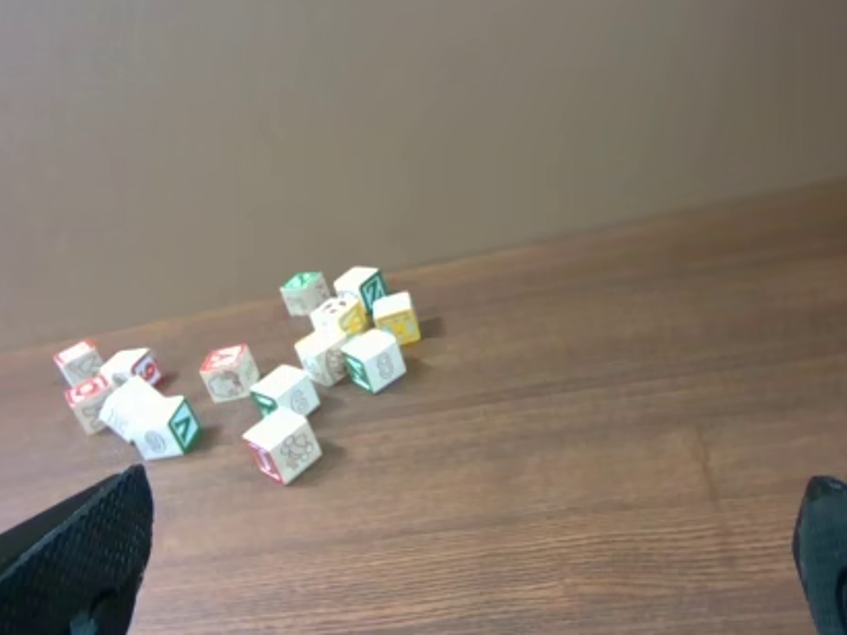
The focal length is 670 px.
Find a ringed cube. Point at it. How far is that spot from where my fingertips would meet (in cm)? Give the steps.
Where the fingertips would meet: pixel (472, 507), depth ~ 9.5 cm
Ringed cube: pixel (229, 374), depth ~ 49.6 cm
Ahead = object depth - fingertip depth = 49.6 - 9.5 = 40.1 cm
Right of the fingertips ~ -18.1 cm
Down from the fingertips ~ 4.9 cm
Total distance = sqrt(ahead**2 + right**2 + down**2) = sqrt(40.1**2 + (-18.1)**2 + 4.9**2) = 44.3 cm
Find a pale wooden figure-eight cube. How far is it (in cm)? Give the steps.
Location: (281, 438)
Edges: (263, 418), (303, 471)
Size in pixels = sqrt((303 - 263)**2 + (471 - 418)**2) = 66 px
Actual size ~ 4.0 cm
Distance = focal length * actual size / size in pixels = 670 * 4.0 / 66 = 40.6 cm
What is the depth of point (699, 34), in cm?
54.9
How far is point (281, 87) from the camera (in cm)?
58.1
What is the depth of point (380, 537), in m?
0.346
